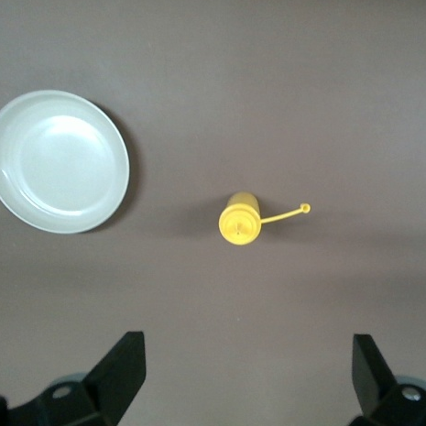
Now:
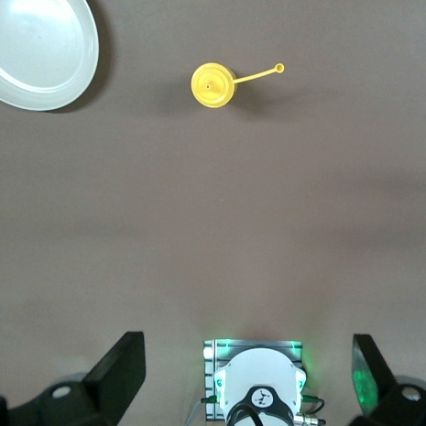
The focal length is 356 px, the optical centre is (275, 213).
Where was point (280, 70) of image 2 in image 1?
[306, 210]
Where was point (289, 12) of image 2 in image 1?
[310, 144]
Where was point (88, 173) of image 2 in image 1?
[104, 291]
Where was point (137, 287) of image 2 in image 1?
[143, 410]
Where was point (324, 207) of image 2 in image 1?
[344, 326]
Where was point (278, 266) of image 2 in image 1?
[296, 388]
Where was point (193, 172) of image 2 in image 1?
[211, 291]
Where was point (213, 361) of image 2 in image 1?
out of view
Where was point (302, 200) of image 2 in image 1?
[321, 319]
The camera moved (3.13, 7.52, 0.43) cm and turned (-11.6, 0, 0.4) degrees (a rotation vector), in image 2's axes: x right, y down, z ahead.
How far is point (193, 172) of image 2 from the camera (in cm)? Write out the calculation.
Same point in image 1: (211, 291)
Lens distortion: small
With the camera's turn undone = (211, 291) rotated by (11.6, 0, -0.4) degrees = (213, 218)
Parallax in y = 218 - 172 = 46 px
Pixels from centre = 218 - 213 = 5 px
Depth = (focal length * move down - pixels from centre * move ahead) / parallax = (356 * 7.52 - 5 * 0.43) / 46 = (2677.12 - 2.15) / 46 = 2674.97 / 46 = 58.2 cm
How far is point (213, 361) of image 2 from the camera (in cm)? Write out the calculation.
Same point in image 1: out of view, so can't triangulate
Estimated depth ~ 71.8 cm
